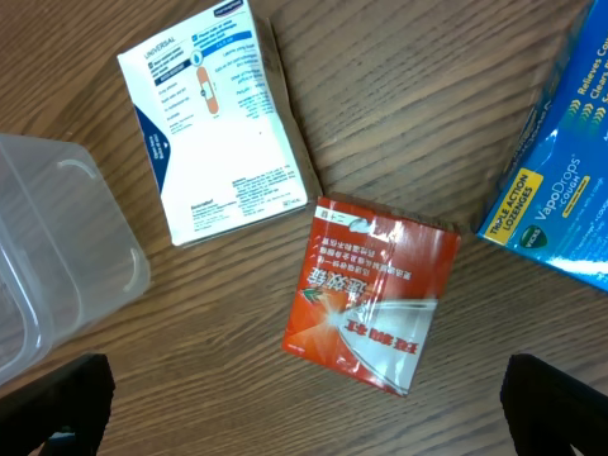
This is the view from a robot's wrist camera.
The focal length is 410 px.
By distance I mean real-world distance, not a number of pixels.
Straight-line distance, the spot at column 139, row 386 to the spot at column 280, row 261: 5.7 inches.
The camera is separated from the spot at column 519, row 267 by 8.4 inches.
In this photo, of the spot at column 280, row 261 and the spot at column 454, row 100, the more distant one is the spot at column 280, row 261.
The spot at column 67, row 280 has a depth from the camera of 7.9 inches.
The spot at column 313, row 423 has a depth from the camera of 10.1 inches.
